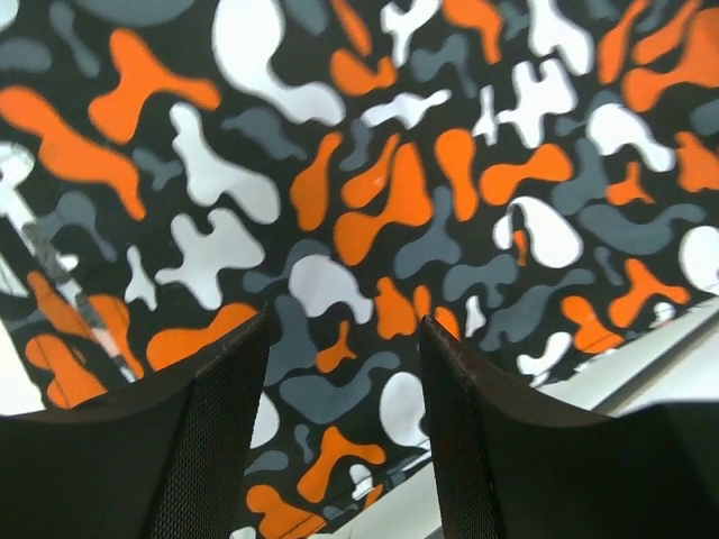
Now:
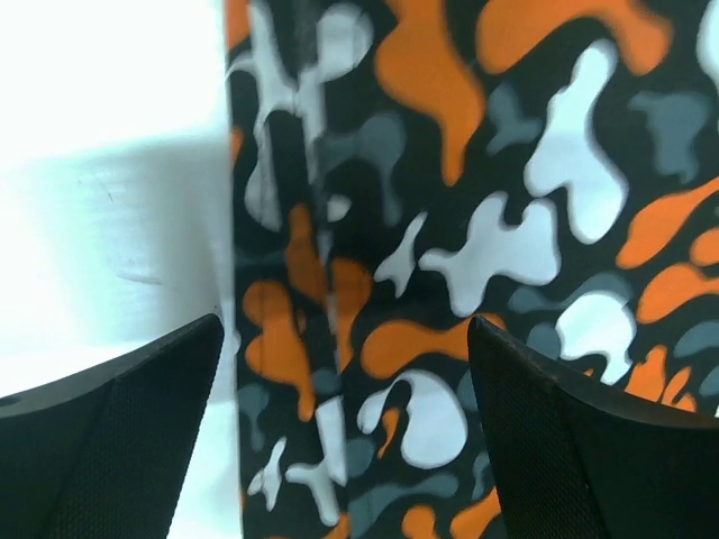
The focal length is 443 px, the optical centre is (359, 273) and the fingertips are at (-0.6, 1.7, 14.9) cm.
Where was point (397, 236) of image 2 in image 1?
[126, 267]
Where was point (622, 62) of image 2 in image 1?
[200, 107]
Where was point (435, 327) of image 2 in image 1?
[198, 323]
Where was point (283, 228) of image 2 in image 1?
[29, 292]
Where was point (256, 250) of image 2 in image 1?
[20, 315]
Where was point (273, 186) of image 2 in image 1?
[7, 266]
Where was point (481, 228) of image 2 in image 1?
[187, 241]
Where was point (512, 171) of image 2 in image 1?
[180, 196]
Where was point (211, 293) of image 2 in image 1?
out of view
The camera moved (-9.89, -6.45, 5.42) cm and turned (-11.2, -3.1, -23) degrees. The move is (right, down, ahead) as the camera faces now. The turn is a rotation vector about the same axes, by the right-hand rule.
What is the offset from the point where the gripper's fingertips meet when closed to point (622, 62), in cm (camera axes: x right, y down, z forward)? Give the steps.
Same point in image 1: (200, 107)
Lens distortion: small
With the camera's turn undone = (200, 107) rotated by (11.2, 3.1, 23) degrees = (312, -47)
Disparity in x = 312 - 622 = -310 px
Pixels from centre = 312 - 359 = -47 px
Depth = (focal length * move right - pixels from centre * move ahead) / disparity = (443 * (-9.89) - (-47) * 5.42) / (-310) = (-4381.27 - (-254.74)) / (-310) = -4126.53 / (-310) = 13.3 cm
Right of the camera = (x - centre x) * depth / focal length = (622 - 359) * 13.3 / 443 = 7.9 cm
Down from the camera = (y - centre y) * depth / focal length = (62 - 273) * 13.3 / 443 = -6.3 cm
From the fingertips = (right, down, depth) - fingertips = (7.9, -6.3, 13.3) - (-0.6, 1.7, 14.9) = (8.5, -8.0, -1.6) cm
Between the fingers? no
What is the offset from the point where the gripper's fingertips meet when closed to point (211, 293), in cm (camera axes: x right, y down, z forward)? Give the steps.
Same point in image 1: out of view, so can't triangulate
Depth by eye: about 14.3 cm
Right of the camera = (x - centre x) * depth / focal length = (211 - 359) * 14.3 / 443 = -4.8 cm
Down from the camera = (y - centre y) * depth / focal length = (293 - 273) * 14.3 / 443 = 0.6 cm
From the fingertips = (right, down, depth) - fingertips = (-4.8, 0.6, 14.3) - (-0.6, 1.7, 14.9) = (-4.2, -1.1, -0.6) cm
Between the fingers? maybe
